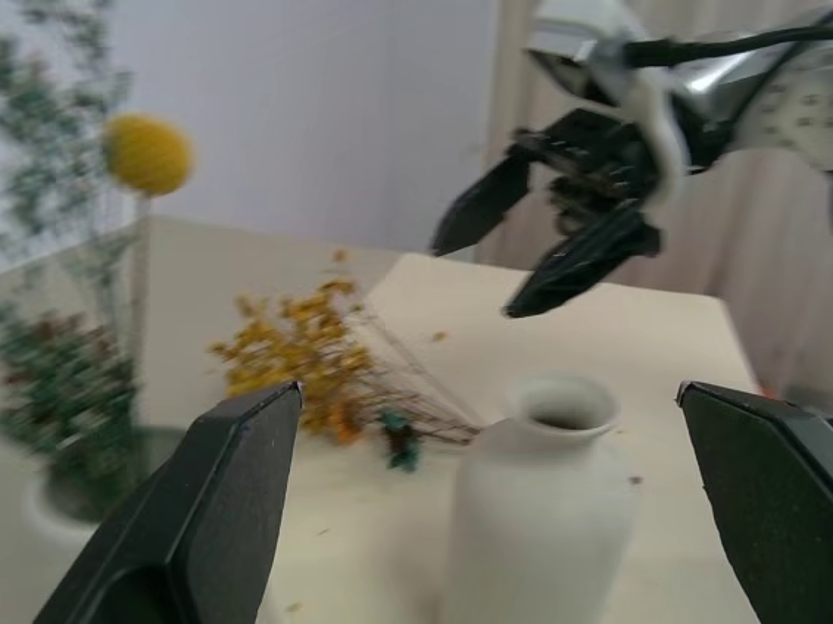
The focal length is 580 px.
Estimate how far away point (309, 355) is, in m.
0.399
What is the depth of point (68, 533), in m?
0.316
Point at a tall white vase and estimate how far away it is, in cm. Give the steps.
Position in the image: (545, 493)
Endpoints: (452, 523), (628, 544)
Size in the image = √((628 − 452)² + (544 − 523)²) = 177 px
True size ≈ 7.3 cm
Distance from the camera = focal length × true size / size in the image = 580 × 7.3 / 177 = 23.9 cm
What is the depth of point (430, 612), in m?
0.302
